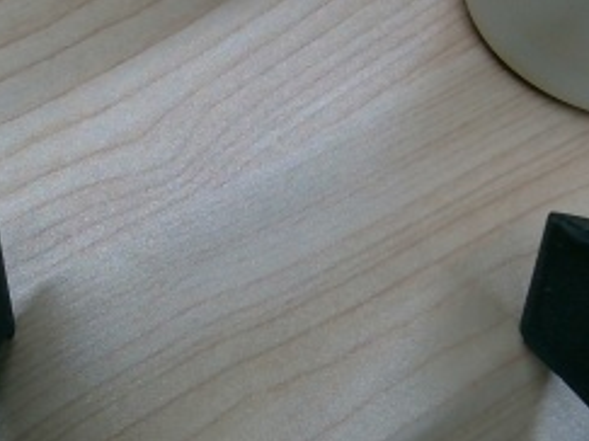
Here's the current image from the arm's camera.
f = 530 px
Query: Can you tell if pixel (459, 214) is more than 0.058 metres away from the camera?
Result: Yep
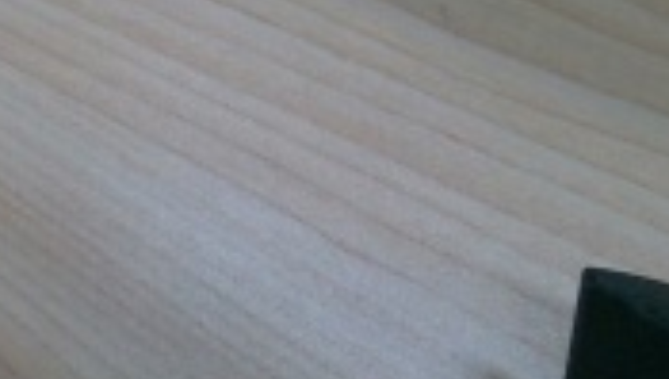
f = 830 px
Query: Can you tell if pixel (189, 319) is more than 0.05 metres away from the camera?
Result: Yep
